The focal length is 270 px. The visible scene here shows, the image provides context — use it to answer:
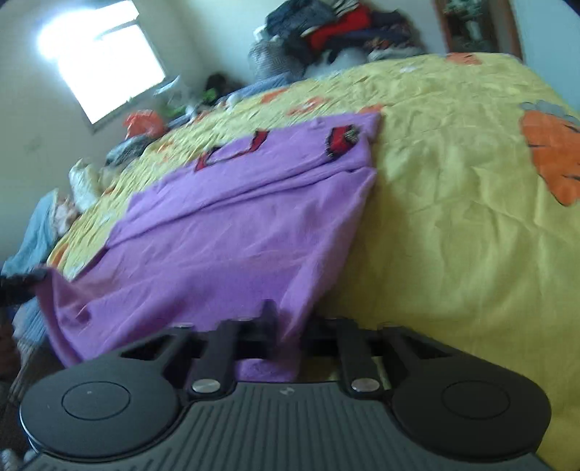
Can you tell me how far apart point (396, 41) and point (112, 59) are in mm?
2657

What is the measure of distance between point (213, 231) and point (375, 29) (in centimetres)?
210.8

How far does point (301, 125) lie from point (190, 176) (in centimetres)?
20.6

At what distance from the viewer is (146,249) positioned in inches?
12.29

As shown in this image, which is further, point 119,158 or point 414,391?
point 119,158

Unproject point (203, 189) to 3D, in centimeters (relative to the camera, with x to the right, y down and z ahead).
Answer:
(-11.9, -7.5, 36.2)

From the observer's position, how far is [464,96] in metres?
0.282

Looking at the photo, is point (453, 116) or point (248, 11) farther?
point (248, 11)

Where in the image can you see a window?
(105,61)

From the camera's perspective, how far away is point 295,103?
57.4 cm

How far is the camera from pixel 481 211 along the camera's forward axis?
149 mm

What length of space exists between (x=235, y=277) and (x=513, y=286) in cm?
16.3

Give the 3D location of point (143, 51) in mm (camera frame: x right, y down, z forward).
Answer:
(-1589, -2108, 2091)

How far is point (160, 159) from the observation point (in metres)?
0.741

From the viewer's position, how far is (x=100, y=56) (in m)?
1.726

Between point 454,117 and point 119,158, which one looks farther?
point 119,158

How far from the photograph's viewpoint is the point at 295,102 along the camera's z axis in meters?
0.577

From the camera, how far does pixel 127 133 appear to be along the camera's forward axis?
157.6 centimetres
